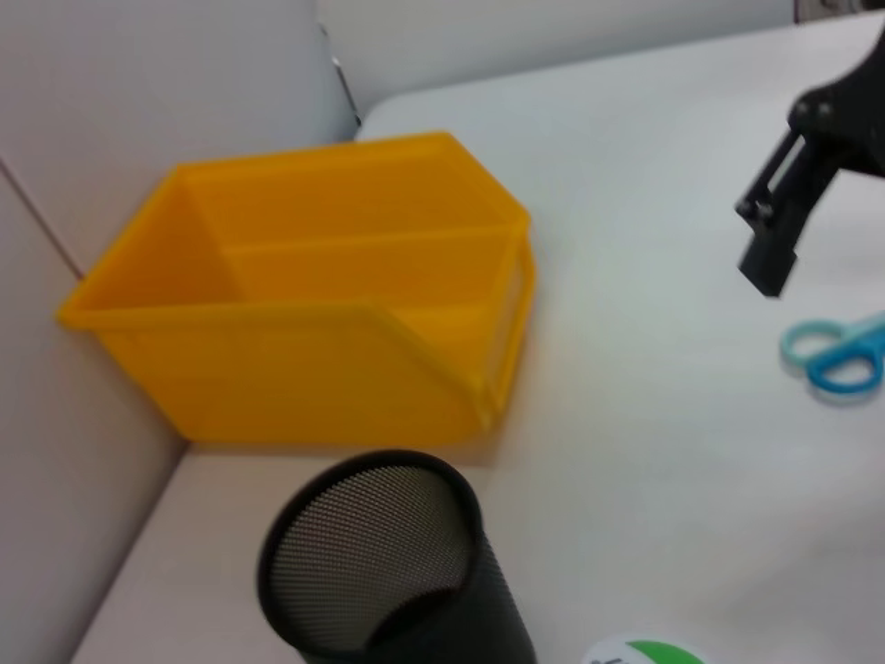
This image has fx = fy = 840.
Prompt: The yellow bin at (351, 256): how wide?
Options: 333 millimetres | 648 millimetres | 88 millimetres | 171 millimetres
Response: 171 millimetres

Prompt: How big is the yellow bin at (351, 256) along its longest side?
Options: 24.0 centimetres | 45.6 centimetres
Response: 24.0 centimetres

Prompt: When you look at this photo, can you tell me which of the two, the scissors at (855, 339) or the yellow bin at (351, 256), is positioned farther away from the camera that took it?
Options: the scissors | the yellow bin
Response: the yellow bin

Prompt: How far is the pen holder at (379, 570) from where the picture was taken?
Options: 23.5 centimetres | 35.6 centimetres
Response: 35.6 centimetres

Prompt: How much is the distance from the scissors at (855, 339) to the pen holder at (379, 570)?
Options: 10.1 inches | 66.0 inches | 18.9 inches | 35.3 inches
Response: 10.1 inches

